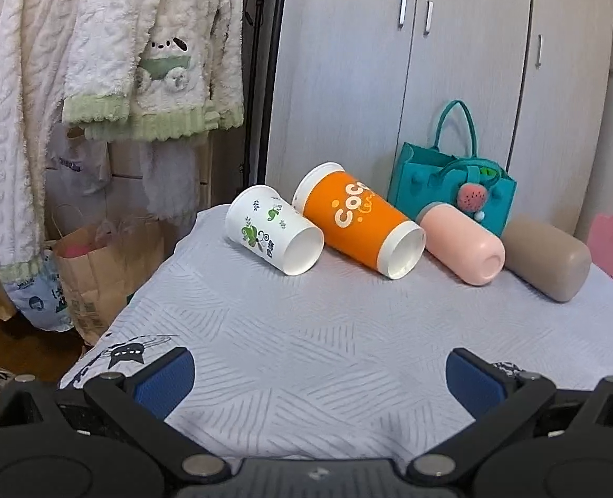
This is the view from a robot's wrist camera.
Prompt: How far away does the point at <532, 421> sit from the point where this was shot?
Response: 7.1cm

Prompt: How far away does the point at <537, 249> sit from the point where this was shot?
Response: 39.3cm

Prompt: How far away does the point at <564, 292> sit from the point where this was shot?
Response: 37.2cm

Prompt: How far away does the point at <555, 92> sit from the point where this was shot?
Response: 94.4cm

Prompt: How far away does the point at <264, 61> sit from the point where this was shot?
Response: 94.3cm

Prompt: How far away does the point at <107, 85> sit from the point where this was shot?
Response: 51.4cm

